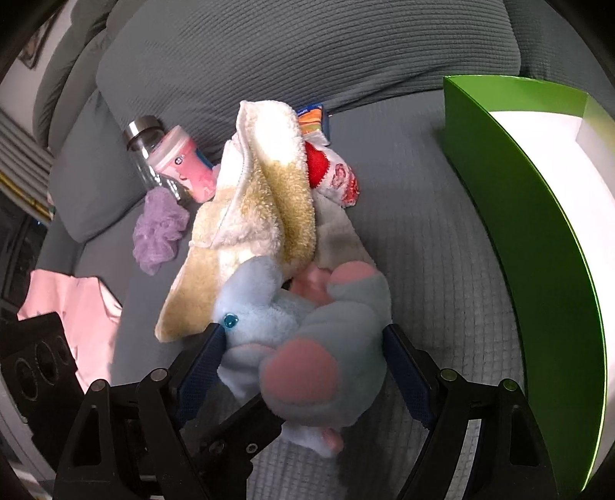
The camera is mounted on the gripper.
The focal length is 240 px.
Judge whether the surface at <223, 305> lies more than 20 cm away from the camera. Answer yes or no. no
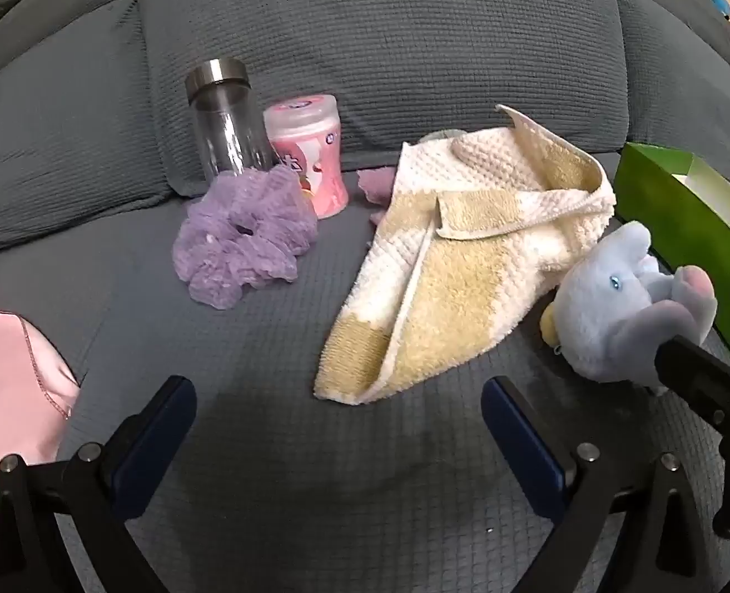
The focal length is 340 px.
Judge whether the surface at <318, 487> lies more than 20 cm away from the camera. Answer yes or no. no
